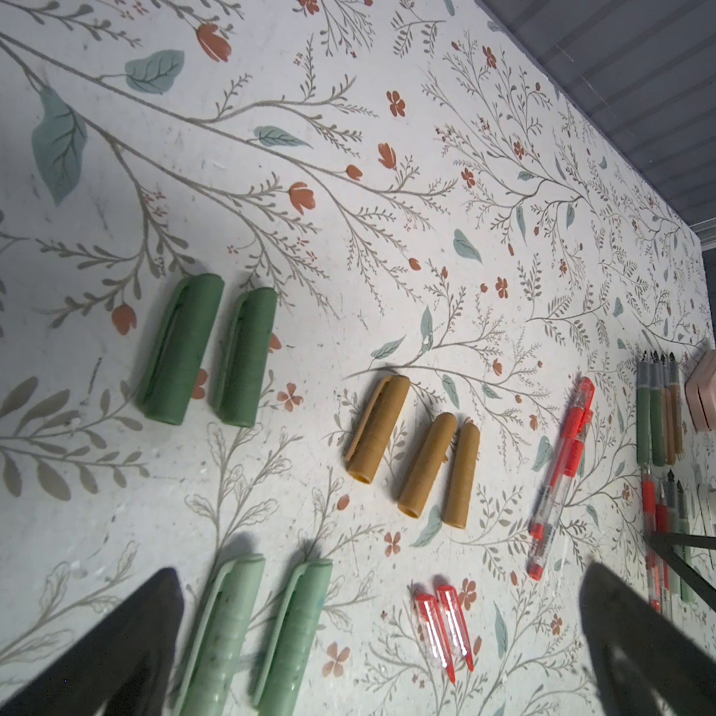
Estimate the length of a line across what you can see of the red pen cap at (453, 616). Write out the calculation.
True size ≈ 4.1 cm
Opposite edges: (446, 584), (462, 657)
Size in pixels = √((462 − 446)² + (657 − 584)²) = 75 px
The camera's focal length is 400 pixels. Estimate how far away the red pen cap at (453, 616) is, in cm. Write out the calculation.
Distance = focal length × true size / size in pixels = 400 × 4.1 / 75 = 21.9 cm
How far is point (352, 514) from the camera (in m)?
0.200
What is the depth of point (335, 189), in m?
0.221
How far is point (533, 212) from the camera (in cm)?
35.5
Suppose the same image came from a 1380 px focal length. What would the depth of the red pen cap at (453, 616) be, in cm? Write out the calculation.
Distance = focal length × true size / size in pixels = 1380 × 4.1 / 75 = 75.4 cm
